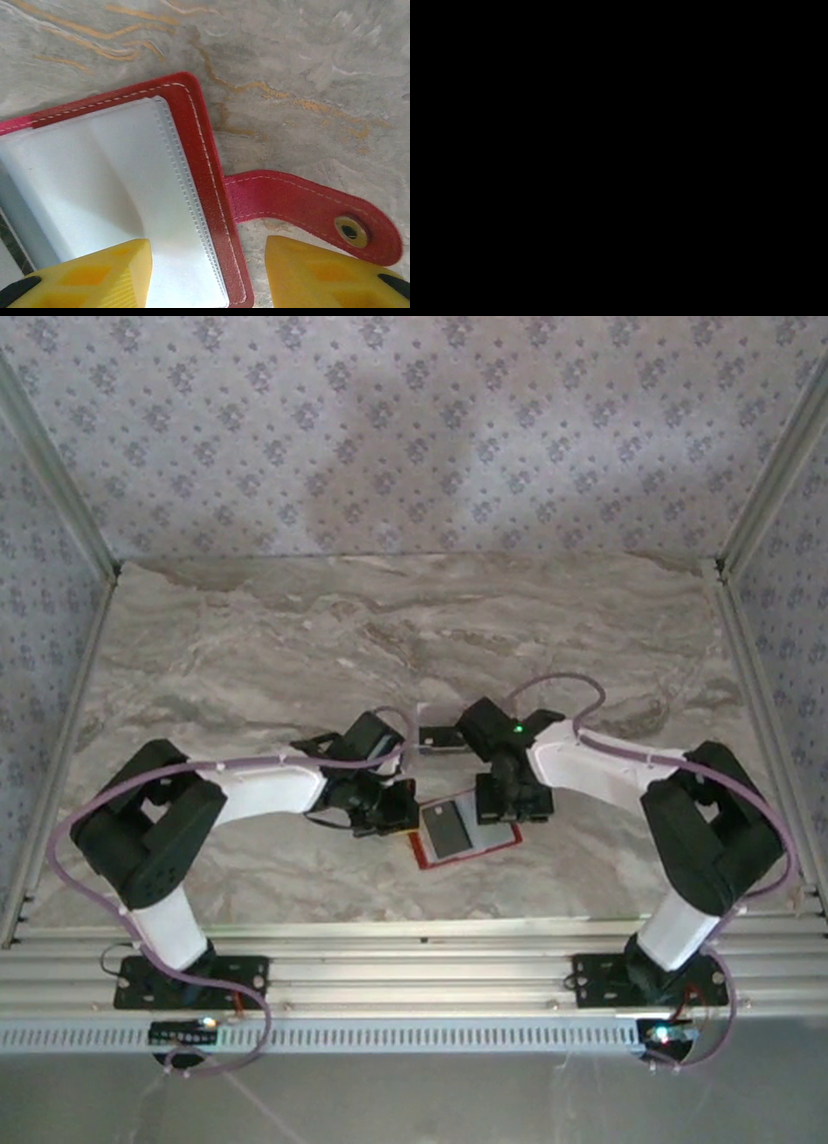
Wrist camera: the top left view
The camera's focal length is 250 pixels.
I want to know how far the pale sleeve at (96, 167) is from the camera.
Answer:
approx. 0.092 m
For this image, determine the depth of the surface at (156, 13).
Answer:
approx. 0.077 m
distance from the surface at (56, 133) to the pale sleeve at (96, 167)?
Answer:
approx. 0.018 m
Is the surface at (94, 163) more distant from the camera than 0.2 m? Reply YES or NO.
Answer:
NO
